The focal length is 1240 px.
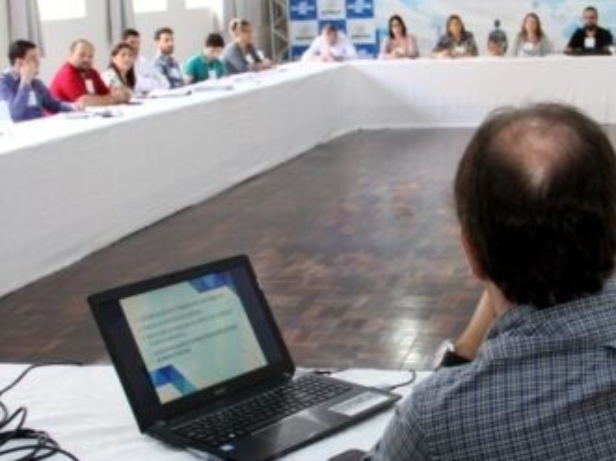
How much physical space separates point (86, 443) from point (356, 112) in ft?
32.9

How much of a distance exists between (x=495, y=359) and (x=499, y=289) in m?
0.09

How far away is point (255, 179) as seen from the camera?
28.9ft

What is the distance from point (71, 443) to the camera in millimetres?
1917

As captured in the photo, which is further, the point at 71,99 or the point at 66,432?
the point at 71,99

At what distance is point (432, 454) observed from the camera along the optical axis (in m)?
1.25

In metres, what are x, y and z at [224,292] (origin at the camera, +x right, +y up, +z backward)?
(-0.14, -0.10, -2.05)

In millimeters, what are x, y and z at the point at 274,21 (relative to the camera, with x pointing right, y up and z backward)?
(-397, 2559, -15377)

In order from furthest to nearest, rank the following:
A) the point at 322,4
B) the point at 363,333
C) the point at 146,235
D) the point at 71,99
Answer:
the point at 322,4, the point at 71,99, the point at 146,235, the point at 363,333

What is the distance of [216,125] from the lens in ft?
27.0

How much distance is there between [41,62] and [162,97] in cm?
243

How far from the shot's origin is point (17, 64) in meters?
7.78

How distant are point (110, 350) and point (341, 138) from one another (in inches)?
365

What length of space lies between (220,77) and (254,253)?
5213 mm

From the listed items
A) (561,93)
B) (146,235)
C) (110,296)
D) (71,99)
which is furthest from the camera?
(561,93)

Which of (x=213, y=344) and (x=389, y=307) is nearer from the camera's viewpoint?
(x=213, y=344)

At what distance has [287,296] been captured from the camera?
5321 millimetres

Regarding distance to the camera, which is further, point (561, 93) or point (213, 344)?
point (561, 93)

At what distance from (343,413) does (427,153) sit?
7.95 meters

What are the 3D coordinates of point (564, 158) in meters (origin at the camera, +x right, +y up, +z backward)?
(0.26, 0.07, -1.26)

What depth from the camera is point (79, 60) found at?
27.4ft

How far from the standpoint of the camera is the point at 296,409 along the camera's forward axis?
1.96 meters

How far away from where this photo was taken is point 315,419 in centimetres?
192
